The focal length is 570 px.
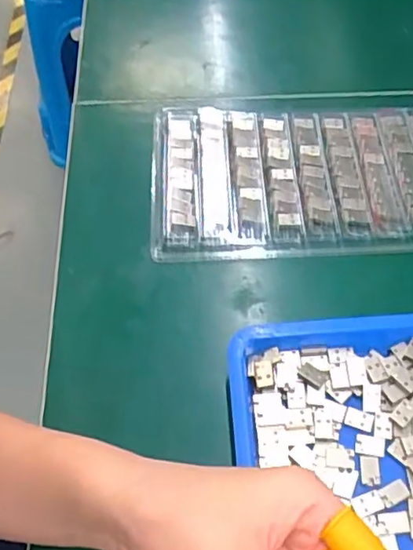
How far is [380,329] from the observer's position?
375mm

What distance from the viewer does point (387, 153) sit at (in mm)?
501

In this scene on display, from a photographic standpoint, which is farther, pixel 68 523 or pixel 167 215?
pixel 167 215

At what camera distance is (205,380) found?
38.9 centimetres

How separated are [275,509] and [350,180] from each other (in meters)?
0.327

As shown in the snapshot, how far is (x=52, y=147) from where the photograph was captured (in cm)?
169.3

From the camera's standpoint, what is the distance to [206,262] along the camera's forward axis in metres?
0.446

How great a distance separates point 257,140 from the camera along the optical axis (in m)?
0.519

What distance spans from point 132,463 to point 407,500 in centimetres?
17.5

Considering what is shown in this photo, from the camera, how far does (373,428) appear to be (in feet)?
1.141

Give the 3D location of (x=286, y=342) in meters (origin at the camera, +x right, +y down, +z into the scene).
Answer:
(0.054, 0.046, 0.378)

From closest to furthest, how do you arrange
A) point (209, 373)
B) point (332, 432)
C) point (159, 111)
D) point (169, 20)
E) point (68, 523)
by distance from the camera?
point (68, 523), point (332, 432), point (209, 373), point (159, 111), point (169, 20)

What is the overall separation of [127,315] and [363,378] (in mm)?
175

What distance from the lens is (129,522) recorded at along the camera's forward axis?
224 mm

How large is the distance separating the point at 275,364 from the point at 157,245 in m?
0.139

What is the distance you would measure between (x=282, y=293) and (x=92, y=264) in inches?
5.72

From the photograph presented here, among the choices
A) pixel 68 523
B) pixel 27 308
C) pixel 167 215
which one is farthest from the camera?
pixel 27 308

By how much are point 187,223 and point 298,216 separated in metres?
0.090

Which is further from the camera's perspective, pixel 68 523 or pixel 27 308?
pixel 27 308

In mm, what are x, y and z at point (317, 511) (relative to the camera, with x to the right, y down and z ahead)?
(45, 97, 222)

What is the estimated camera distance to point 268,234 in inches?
17.81

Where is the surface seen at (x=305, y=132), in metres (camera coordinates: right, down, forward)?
(0.090, -0.127, 0.521)

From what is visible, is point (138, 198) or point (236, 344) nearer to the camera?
point (236, 344)
